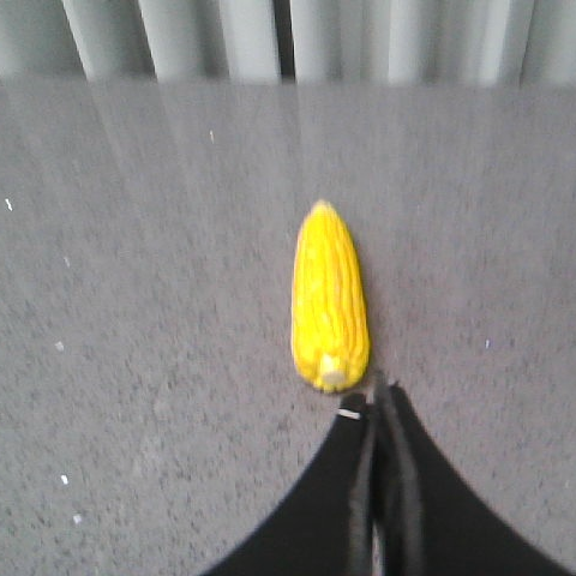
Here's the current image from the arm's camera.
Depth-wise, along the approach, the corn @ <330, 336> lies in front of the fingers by nine inches.
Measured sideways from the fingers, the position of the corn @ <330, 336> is one inch to the left.
